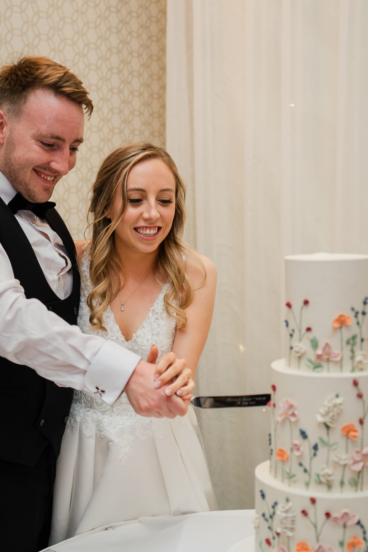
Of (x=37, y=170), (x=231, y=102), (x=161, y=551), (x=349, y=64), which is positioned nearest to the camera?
(x=161, y=551)

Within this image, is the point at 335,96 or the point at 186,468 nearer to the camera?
the point at 186,468

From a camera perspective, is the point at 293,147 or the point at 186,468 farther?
the point at 293,147

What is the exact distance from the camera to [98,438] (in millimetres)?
1855

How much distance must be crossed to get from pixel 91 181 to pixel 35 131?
118 centimetres

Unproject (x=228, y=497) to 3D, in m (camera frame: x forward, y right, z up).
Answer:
(2.72, 0.19, -0.92)

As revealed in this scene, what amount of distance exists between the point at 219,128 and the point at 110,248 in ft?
3.01

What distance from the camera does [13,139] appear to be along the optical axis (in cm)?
172

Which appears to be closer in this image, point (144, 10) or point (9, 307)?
point (9, 307)

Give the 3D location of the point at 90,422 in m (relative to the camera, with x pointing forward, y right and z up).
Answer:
(1.84, -0.26, -0.41)

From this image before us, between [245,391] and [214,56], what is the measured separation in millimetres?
1351

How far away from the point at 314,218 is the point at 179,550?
1.41 metres

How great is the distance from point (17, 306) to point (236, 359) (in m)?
1.47

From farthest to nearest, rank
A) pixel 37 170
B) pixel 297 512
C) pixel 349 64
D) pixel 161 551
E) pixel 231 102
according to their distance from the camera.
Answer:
1. pixel 231 102
2. pixel 349 64
3. pixel 37 170
4. pixel 161 551
5. pixel 297 512

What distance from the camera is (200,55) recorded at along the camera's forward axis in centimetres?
276

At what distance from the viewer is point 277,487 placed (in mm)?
1178

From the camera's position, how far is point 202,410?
277 cm

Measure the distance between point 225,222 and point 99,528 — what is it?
1455 millimetres

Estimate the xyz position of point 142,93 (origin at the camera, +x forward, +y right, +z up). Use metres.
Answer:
(3.12, -0.19, 0.83)

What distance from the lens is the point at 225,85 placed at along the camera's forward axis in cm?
272

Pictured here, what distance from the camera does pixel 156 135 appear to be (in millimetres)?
3220

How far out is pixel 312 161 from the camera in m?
2.42

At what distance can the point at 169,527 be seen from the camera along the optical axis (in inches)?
60.2
